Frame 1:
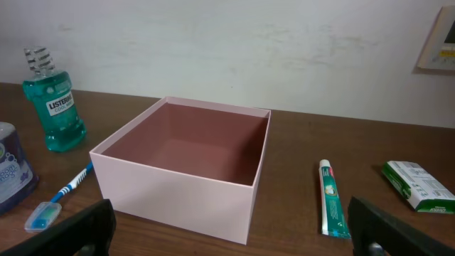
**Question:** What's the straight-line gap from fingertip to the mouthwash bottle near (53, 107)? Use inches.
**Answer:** approximately 16in

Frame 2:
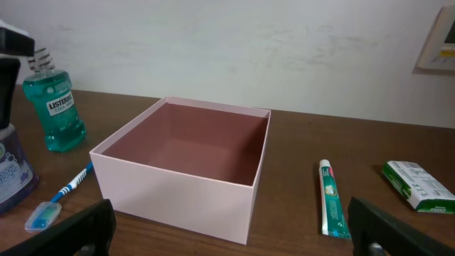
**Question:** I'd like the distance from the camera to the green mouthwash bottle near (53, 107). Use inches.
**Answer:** approximately 15in

